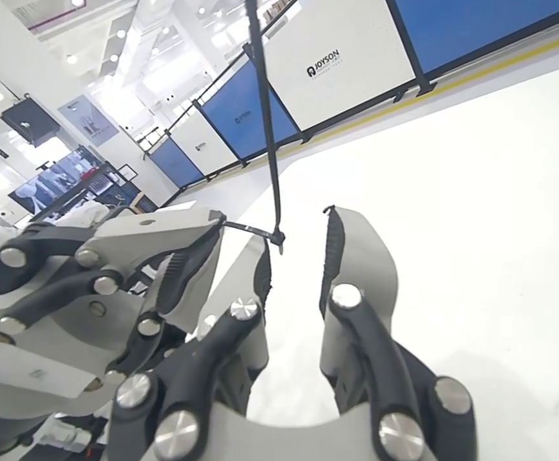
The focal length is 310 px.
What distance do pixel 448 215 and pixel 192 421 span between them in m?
0.284

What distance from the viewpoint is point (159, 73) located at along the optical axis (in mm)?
5426

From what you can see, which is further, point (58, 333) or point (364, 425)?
point (58, 333)

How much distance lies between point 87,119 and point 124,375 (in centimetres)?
474.4

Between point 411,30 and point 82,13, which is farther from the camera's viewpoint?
point 82,13

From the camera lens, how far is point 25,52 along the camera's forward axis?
3.550 metres

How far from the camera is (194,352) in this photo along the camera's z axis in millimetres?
74

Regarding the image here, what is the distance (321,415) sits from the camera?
201 millimetres

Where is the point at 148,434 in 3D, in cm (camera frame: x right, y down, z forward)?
(-2.7, 4.4, 6.2)

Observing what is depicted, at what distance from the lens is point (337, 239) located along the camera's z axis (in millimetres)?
99

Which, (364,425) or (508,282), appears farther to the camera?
(508,282)

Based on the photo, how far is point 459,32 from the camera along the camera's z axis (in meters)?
1.841

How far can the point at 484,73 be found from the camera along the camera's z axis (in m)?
1.776

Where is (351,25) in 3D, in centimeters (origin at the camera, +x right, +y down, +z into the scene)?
(54.7, -149.5, 214.1)

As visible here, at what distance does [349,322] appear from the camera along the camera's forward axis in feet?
0.241

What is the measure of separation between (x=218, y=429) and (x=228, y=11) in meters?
6.619

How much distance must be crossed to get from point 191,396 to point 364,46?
8.685ft
